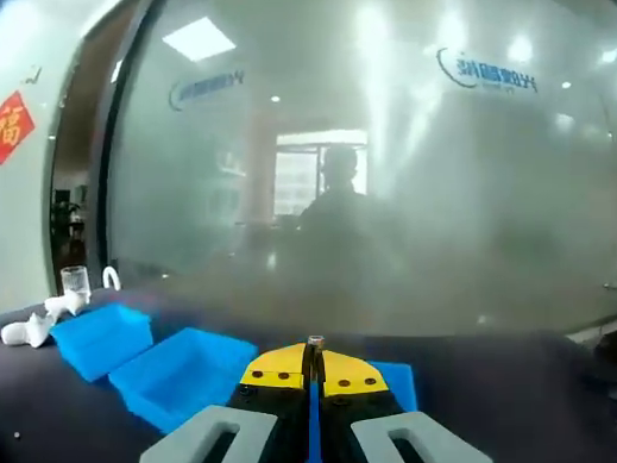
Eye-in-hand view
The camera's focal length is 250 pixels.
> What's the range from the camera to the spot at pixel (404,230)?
41.1 cm.
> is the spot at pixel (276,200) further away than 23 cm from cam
yes
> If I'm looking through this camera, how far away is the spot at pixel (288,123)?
The spot at pixel (288,123) sits about 44.7 cm away.
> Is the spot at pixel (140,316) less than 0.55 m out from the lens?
yes
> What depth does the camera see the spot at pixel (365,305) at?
I'd estimate 44.0 cm.
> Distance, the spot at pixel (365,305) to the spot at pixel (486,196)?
Close to 29.9 cm.
